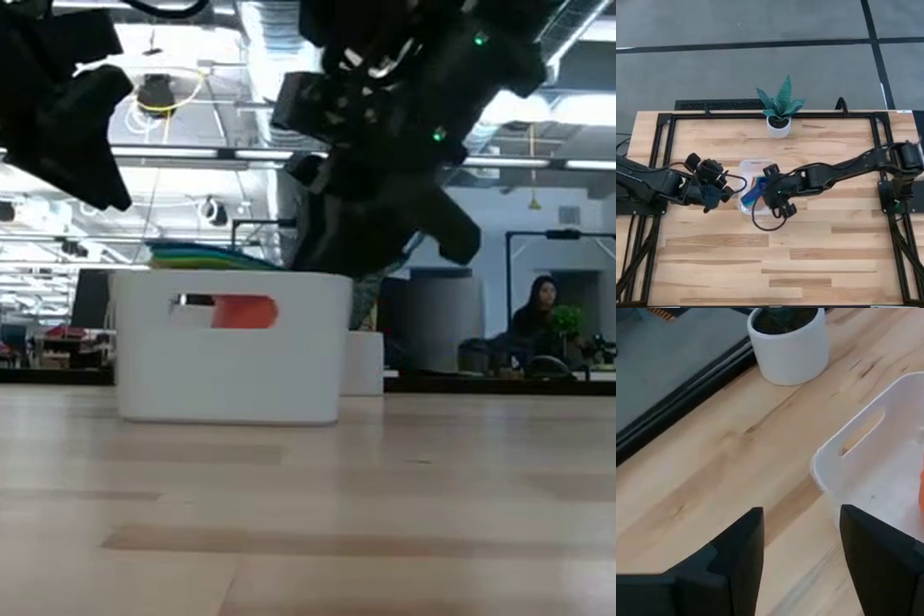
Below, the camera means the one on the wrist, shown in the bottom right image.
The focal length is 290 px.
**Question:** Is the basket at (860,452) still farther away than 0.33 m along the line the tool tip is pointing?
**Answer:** no

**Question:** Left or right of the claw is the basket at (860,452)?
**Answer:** Right, I think.

